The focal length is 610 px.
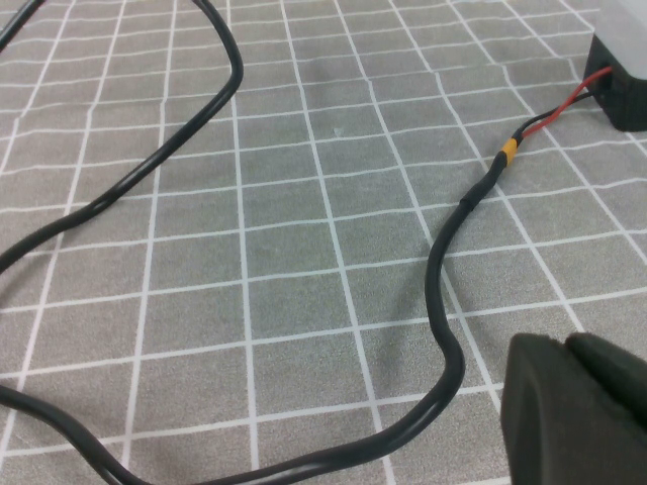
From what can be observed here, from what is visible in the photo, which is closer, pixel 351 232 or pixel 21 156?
pixel 351 232

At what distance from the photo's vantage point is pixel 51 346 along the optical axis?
28.9 centimetres

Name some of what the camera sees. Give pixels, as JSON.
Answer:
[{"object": "black cable", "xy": [435, 301]}]

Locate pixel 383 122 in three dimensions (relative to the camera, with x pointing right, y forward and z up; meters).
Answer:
(0.037, 0.396, 0.081)

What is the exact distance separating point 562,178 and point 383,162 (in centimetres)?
10.0

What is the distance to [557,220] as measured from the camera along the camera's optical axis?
12.35 inches

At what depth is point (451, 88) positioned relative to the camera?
1.379 ft

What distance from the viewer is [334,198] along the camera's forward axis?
0.344m

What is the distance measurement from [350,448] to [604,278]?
147 millimetres

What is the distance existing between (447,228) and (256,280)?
9.9 cm

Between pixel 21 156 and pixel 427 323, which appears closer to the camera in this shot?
pixel 427 323

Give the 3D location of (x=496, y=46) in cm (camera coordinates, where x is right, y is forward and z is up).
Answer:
(12.6, 45.9, 14.9)

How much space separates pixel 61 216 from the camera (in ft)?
1.162

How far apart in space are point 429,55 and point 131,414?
1.089 ft

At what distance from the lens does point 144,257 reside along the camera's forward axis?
0.325 meters

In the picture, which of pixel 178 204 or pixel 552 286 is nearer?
pixel 552 286

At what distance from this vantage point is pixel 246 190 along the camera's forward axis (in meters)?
0.357

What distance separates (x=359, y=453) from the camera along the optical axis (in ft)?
0.696
